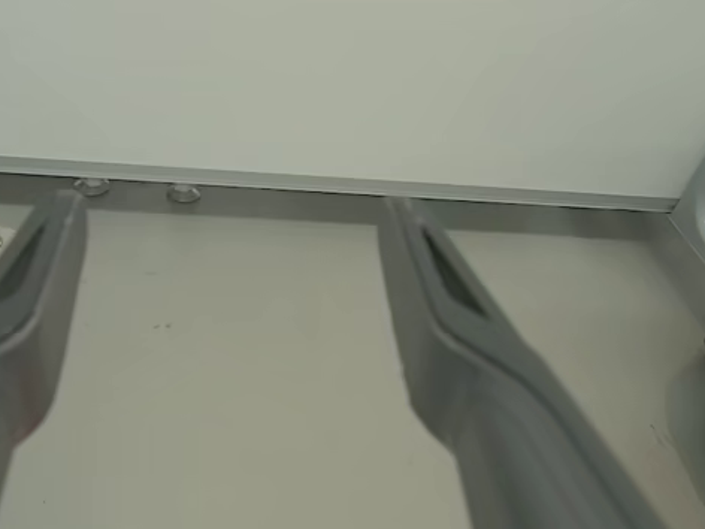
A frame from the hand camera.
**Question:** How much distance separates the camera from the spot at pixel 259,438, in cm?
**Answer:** 59.9cm from the camera.

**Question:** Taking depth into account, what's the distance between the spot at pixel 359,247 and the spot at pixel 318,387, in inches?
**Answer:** Roughly 7.3in in a straight line.

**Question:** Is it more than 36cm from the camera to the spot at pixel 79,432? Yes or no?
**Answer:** Yes.

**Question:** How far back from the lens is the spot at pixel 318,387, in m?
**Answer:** About 0.645m from the camera.

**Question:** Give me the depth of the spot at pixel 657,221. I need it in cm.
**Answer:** Its depth is about 92.8cm.

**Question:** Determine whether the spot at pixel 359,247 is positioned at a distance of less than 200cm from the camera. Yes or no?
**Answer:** Yes.

